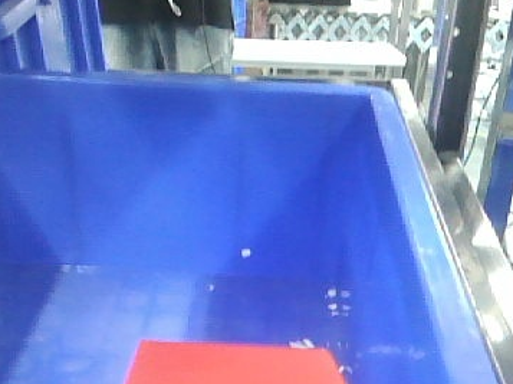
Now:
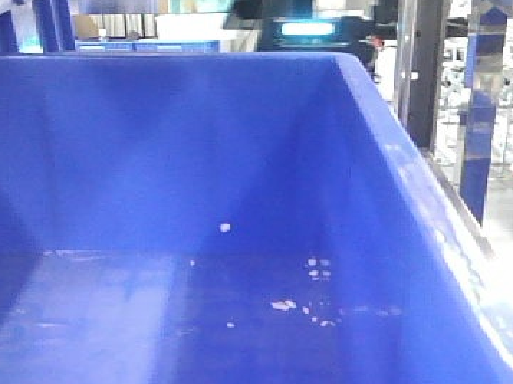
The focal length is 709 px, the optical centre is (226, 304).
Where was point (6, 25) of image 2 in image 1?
[31, 28]
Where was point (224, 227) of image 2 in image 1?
[246, 253]
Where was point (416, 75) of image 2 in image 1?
[451, 74]
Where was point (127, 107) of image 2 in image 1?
[153, 132]
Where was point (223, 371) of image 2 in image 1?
out of view
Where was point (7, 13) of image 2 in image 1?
[33, 17]
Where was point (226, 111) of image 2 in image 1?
[254, 142]
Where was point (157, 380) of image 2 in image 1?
out of view
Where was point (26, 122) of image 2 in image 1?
[50, 142]
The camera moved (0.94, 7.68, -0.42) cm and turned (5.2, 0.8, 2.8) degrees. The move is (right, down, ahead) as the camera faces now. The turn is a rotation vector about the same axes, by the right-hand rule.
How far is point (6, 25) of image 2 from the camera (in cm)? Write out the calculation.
Match in image 1: (31, 28)
Lens distortion: small
Corrected for the turn = (31, 28) rotated by (-5.2, -0.8, -2.8) degrees = (15, 109)
Disparity in y = 109 − 25 = 84 px
Pixels from centre = 109 − 304 = -195 px
Depth = (focal length × move down − pixels from centre × move ahead) ÷ disparity = (709 × 7.68 − (-195) × (-0.42)) ÷ 84 = (5445.12 − 81.9) ÷ 84 = 5363.22 ÷ 84 = 63.8 cm
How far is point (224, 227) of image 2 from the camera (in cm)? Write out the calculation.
Match in image 1: (246, 253)
Lens distortion: small
Corrected for the turn = (246, 253) rotated by (-5.2, -0.8, -2.8) degrees = (235, 317)
Disparity in y = 317 − 227 = 90 px
Pixels from centre = 317 − 304 = 13 px
Depth = (focal length × move down − pixels from centre × move ahead) ÷ disparity = (709 × 7.68 − 13 × (-0.42)) ÷ 90 = (5445.12 − (-5.46)) ÷ 90 = 5450.58 ÷ 90 = 60.6 cm
